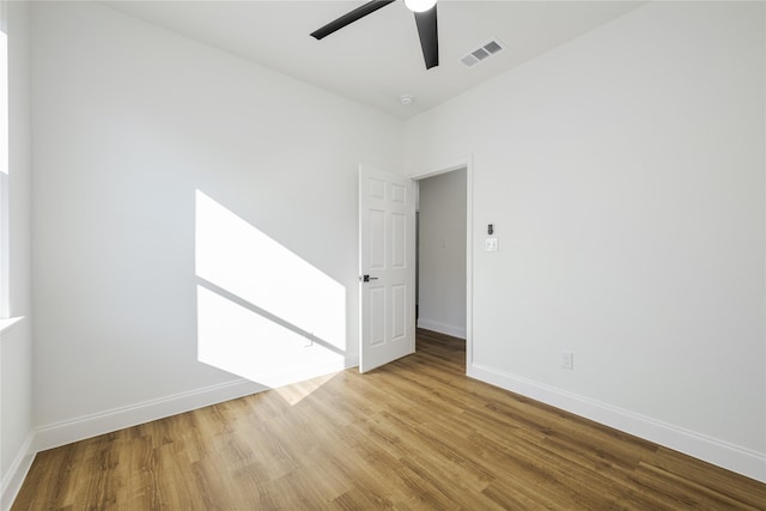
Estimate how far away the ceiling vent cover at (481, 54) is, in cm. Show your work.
Endpoints: (463, 64), (499, 44)
Actual size ≈ 33.3 cm
Size in the image = √((499 - 463)² + (64 - 44)²) = 41 px
Focal length ≈ 310 px
Depth = focal length · actual size / size in the image = 310 · 33.3 / 41 = 251.8 cm
